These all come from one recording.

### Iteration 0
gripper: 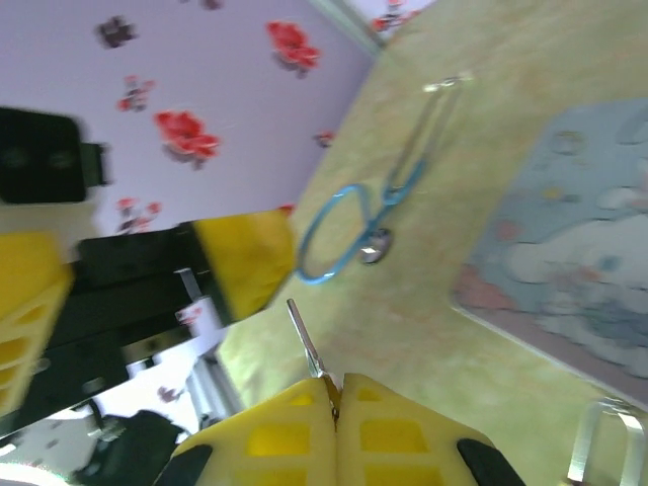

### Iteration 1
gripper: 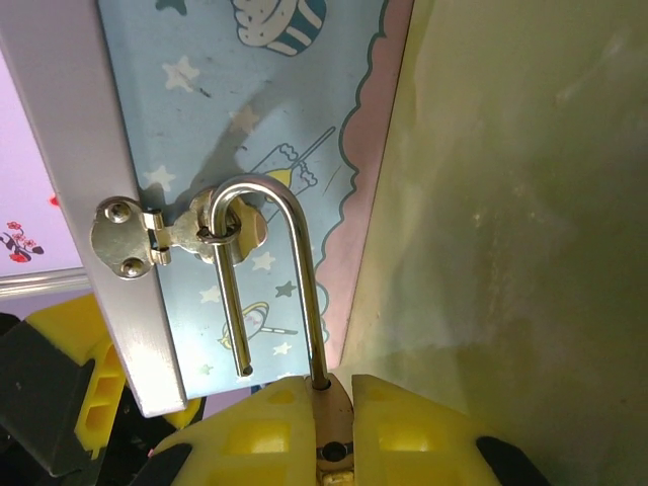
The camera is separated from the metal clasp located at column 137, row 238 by 9.2 centimetres.
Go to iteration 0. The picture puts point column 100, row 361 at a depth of 16.4 centimetres.
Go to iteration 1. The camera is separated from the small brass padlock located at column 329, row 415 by 8.3 centimetres.
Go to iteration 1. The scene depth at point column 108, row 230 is 9.0 centimetres.
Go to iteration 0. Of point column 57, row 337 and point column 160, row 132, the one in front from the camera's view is point column 57, row 337.
